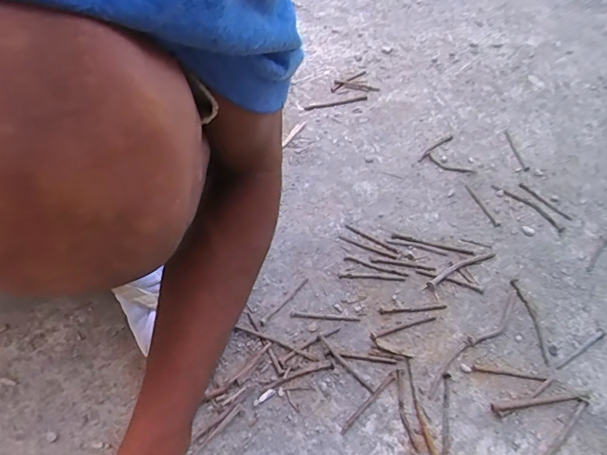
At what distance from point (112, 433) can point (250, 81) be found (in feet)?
1.151

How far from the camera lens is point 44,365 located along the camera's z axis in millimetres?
443

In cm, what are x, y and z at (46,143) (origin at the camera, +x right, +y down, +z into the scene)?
(-7.2, -2.4, 12.6)

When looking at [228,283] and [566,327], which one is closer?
[228,283]

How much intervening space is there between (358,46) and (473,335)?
1.754 feet

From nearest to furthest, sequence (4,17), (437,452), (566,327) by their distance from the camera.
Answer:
(4,17) < (437,452) < (566,327)

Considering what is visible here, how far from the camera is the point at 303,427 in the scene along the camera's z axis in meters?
0.416

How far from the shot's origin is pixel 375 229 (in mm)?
555

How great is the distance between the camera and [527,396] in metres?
0.439

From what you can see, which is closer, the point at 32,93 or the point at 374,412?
the point at 32,93

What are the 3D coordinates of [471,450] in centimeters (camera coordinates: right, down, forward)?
(15.3, 20.3, 41.0)

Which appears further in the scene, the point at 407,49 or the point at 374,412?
the point at 407,49

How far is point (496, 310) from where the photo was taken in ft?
1.638

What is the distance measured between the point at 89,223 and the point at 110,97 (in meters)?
0.039

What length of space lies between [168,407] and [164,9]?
23.3 cm

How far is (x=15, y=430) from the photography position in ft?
1.340

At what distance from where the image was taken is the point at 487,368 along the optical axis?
45.6 centimetres

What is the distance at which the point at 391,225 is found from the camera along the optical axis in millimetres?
561

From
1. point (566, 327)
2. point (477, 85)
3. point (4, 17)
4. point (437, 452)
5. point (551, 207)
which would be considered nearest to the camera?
point (4, 17)

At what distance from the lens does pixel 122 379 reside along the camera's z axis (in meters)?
0.436

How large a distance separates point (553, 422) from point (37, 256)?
462 mm

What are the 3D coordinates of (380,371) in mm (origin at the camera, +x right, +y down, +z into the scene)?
(77, 143, 449)

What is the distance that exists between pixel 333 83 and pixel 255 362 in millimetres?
463
